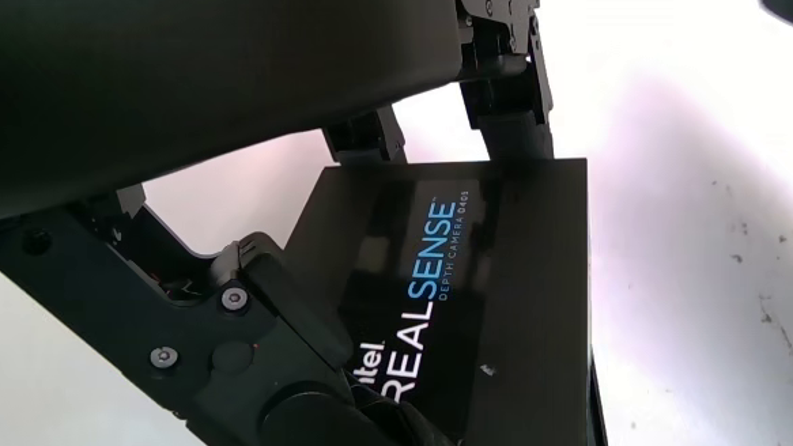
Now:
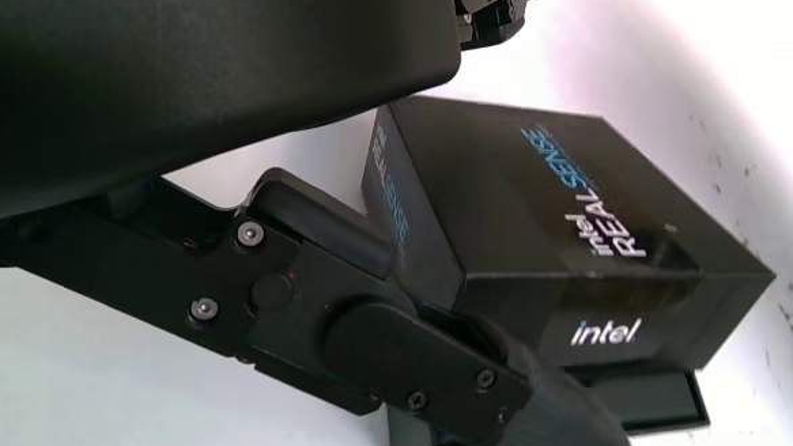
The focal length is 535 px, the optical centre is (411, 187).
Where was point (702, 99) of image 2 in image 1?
[734, 160]
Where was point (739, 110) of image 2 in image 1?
[782, 169]
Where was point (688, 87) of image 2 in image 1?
[718, 148]
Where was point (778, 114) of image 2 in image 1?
out of view
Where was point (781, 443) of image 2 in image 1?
out of view
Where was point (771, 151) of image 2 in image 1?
out of view
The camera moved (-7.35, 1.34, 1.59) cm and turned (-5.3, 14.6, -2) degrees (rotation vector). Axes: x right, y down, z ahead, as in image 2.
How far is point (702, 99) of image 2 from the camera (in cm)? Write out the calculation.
In image 1: (734, 160)
Lens distortion: small
Without the rotation = (734, 160) rotated by (5.3, -14.6, 2) degrees = (573, 123)
Disparity in x = 573 - 702 = -129 px
Pixels from centre = 573 - 411 = 162 px
Depth = (focal length * move right - pixels from centre * move ahead) / disparity = (535 * (-7.35) - 162 * 1.59) / (-129) = (-3932.25 - 257.58) / (-129) = -4189.83 / (-129) = 32.5 cm
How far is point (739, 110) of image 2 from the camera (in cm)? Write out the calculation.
In image 1: (782, 169)
Lens distortion: small
Without the rotation = (782, 169) rotated by (5.3, -14.6, 2) degrees = (610, 134)
Disparity in x = 610 - 739 = -129 px
Pixels from centre = 610 - 411 = 199 px
Depth = (focal length * move right - pixels from centre * move ahead) / disparity = (535 * (-7.35) - 199 * 1.59) / (-129) = (-3932.25 - 316.41) / (-129) = -4248.66 / (-129) = 32.9 cm
